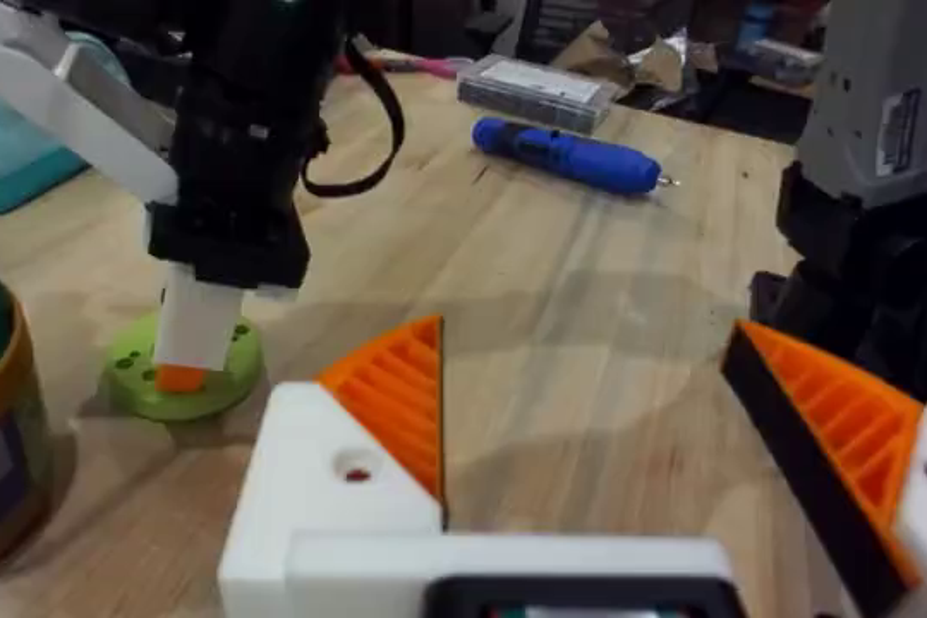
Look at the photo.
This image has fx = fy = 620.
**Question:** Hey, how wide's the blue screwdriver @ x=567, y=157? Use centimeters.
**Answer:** 4.5 cm

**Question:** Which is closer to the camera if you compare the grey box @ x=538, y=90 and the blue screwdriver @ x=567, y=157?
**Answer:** the blue screwdriver

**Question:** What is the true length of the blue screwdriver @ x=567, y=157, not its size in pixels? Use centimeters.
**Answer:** 20.9 cm

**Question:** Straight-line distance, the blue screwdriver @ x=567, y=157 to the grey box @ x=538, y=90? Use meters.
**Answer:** 0.184 m

